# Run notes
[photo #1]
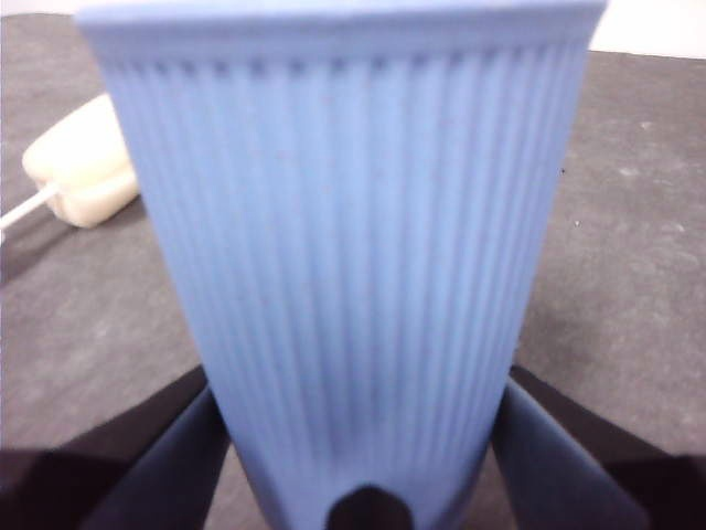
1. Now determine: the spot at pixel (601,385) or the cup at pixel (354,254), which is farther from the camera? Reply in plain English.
Probably the spot at pixel (601,385).
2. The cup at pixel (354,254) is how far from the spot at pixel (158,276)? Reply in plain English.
I get 227 millimetres.
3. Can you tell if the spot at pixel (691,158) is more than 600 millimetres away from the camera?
no
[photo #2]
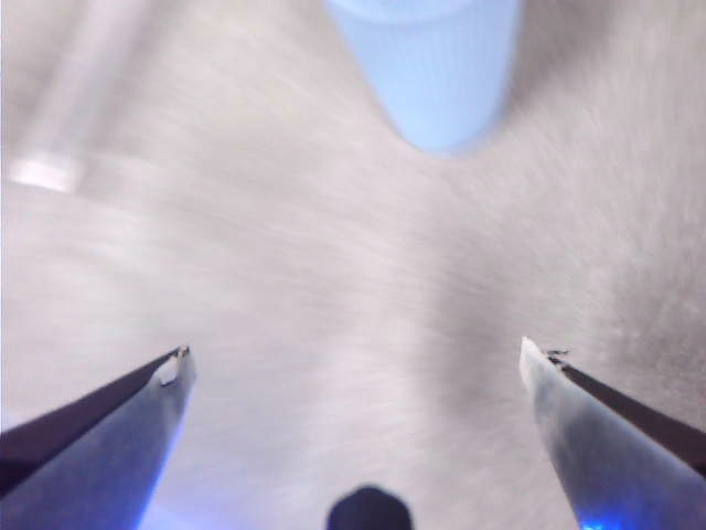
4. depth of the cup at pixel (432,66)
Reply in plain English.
Approximately 203 millimetres.
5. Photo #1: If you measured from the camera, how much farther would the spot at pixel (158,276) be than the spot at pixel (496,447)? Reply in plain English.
Just about 143 millimetres.
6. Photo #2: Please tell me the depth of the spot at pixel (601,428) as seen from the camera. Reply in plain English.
It's roughly 84 millimetres from the lens.
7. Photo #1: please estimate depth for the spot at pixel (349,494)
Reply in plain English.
Somewhere near 85 millimetres.
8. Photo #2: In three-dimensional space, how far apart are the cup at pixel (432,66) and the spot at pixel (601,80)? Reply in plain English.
It comes to 114 millimetres.
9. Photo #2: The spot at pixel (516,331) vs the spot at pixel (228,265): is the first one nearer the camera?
yes
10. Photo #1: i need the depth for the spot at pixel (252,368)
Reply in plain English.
74 millimetres from the camera.
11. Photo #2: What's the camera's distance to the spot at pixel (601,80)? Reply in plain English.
I'd estimate 262 millimetres.
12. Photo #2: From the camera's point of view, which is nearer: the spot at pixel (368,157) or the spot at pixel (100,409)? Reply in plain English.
It looks like the spot at pixel (100,409) is nearer.
